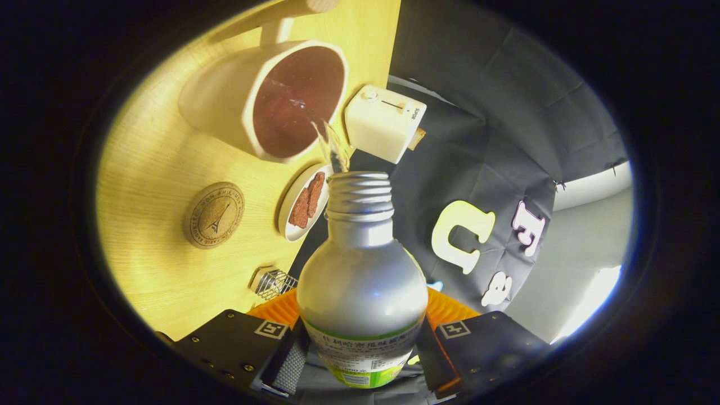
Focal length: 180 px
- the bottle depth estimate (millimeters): 70
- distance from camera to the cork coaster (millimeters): 162
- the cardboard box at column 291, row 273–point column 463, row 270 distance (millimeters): not in frame
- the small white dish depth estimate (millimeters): 383
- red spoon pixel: can't see any red spoon
